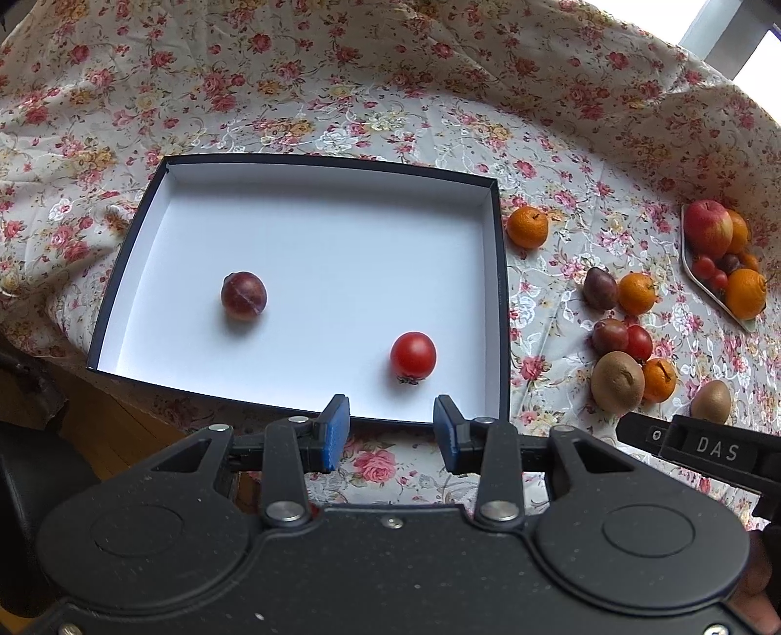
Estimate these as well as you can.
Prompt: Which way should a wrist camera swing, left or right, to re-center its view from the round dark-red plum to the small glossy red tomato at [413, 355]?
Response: right

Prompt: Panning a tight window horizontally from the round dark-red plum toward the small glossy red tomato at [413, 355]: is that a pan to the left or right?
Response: right

